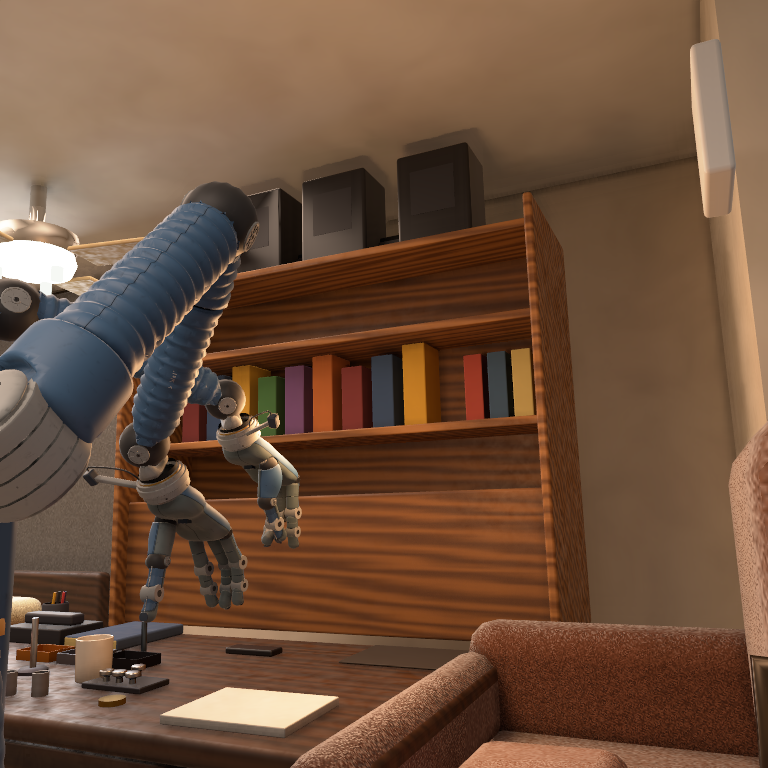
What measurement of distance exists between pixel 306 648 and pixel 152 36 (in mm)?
1961

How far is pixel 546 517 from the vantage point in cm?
208.0

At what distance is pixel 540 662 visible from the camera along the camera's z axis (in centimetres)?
171.2

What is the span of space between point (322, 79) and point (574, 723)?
2.160 m

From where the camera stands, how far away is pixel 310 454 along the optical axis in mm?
2955

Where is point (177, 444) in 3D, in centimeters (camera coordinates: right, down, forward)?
(-84.6, 24.8, 285.4)

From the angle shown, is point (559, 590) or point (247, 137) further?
point (247, 137)

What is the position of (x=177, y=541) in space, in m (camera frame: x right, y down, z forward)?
(-0.803, 0.612, 2.707)

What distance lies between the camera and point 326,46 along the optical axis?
90.21 inches

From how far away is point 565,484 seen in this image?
231.1 cm

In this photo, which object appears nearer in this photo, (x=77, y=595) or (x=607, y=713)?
(x=607, y=713)

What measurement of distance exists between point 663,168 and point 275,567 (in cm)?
240.7

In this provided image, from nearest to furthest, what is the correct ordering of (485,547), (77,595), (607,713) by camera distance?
(607,713) < (485,547) < (77,595)

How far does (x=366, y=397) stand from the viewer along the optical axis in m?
2.701

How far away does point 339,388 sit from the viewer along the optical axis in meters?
2.783

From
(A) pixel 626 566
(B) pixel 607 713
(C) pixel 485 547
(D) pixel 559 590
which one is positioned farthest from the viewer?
(A) pixel 626 566

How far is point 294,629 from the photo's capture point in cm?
244.0

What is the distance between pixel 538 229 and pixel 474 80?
63.2 cm

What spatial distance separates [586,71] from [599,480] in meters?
1.656

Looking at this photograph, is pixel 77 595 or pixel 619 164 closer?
pixel 619 164

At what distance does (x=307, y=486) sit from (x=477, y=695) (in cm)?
147.5

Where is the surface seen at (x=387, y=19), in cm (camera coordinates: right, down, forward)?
(1.1, -113.7, 217.2)

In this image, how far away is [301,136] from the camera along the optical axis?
2.839 m
